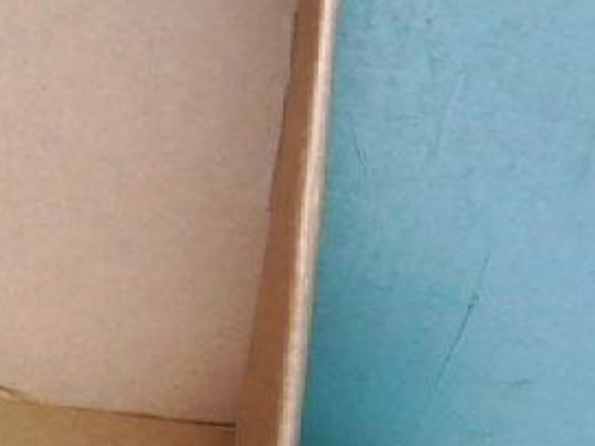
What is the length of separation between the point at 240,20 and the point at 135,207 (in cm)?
6.3

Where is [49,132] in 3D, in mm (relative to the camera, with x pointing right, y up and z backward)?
(-73, 26, -314)

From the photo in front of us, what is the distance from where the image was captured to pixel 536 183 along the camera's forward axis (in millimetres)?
313

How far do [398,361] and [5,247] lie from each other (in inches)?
4.65

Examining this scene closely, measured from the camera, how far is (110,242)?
31.2cm

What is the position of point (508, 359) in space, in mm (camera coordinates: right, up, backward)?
(59, -38, -310)

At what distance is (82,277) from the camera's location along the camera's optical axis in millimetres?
311

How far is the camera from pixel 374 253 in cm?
31.2

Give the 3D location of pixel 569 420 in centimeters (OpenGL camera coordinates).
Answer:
(7.6, -5.5, -30.9)

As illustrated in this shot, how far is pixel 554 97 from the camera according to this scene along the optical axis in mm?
315

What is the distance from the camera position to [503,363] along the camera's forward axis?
310 mm

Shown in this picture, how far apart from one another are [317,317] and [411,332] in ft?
0.09

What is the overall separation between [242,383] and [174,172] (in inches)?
2.52

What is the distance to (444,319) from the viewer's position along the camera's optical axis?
31.1cm

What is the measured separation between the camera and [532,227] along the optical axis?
0.31 m

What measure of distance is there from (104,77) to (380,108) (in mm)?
81

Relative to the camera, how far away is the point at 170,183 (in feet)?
1.03

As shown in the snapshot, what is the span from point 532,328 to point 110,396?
0.12 m
